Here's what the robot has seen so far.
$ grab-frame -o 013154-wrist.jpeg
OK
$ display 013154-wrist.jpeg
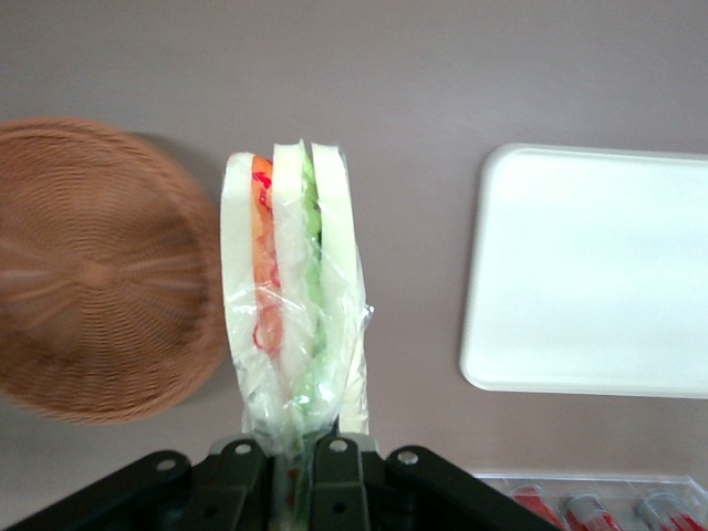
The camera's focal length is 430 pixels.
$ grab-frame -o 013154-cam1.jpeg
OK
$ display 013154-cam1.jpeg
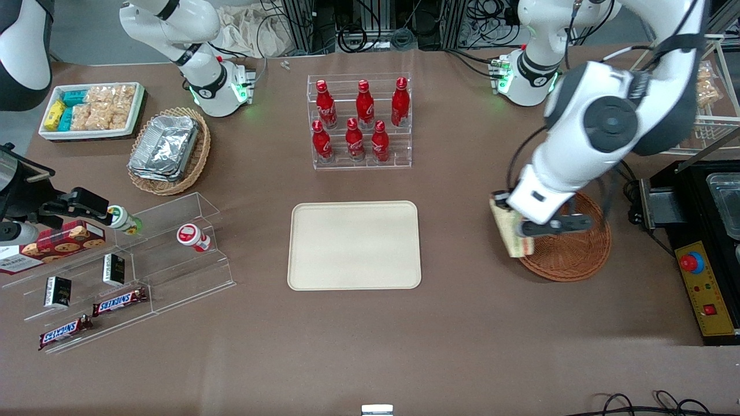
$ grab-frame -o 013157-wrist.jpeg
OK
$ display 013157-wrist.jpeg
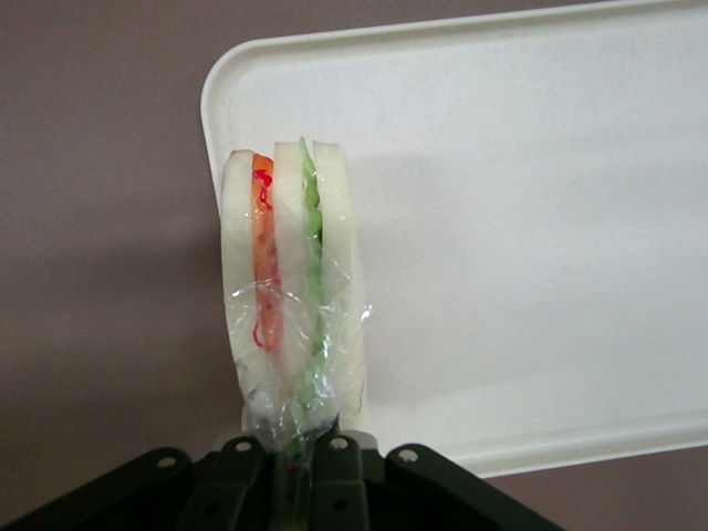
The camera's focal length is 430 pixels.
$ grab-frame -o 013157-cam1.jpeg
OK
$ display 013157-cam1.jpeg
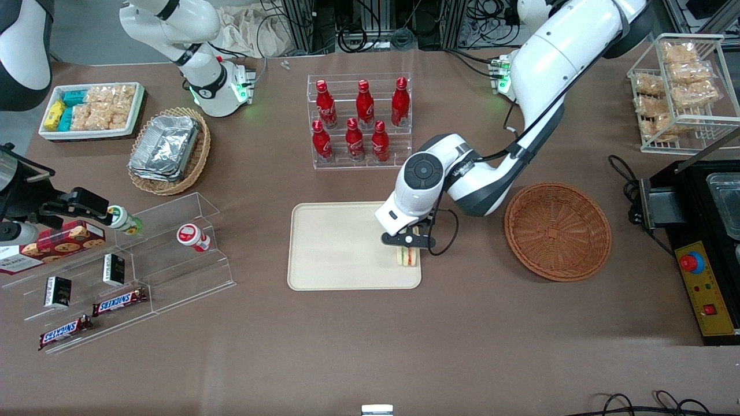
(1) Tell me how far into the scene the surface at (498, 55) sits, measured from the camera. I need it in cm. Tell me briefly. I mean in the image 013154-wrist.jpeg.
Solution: Roughly 41.0 cm.
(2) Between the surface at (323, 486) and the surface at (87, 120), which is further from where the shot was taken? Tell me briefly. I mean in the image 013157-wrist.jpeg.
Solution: The surface at (87, 120) is farther.
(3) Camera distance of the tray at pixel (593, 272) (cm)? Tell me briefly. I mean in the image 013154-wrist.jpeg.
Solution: 46.4 cm from the camera.
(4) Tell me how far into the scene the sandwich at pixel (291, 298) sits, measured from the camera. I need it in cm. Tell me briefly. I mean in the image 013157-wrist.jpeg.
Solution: 12.8 cm from the camera.
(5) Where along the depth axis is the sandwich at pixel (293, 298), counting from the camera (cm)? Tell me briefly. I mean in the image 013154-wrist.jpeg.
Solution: It's 13.7 cm away.
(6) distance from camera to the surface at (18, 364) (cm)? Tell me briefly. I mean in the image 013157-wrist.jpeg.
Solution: Looks like 25.0 cm.
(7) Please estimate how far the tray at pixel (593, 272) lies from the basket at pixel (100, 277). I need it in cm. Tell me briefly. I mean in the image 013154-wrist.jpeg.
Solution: About 52.0 cm, straight-line.
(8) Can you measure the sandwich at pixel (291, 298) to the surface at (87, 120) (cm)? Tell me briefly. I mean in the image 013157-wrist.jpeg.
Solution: The distance is about 17.9 cm.
